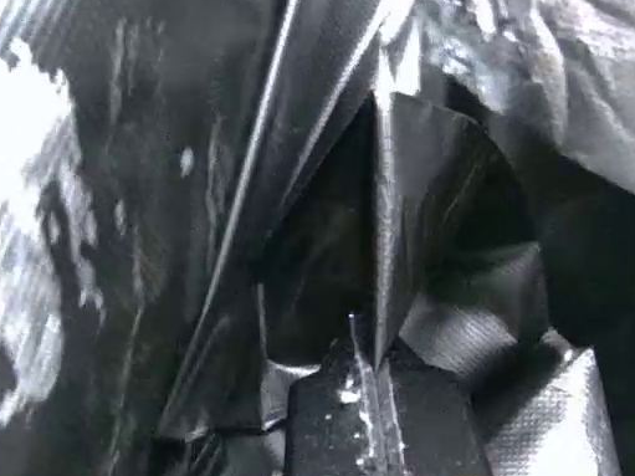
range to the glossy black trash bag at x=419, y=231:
0.096 meters
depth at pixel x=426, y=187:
0.095 meters
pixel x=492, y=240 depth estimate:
0.105 meters
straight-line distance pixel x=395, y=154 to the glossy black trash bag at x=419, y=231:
0.011 meters
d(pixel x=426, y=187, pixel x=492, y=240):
0.018 meters
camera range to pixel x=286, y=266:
0.106 meters
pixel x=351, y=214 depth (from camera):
0.102 meters
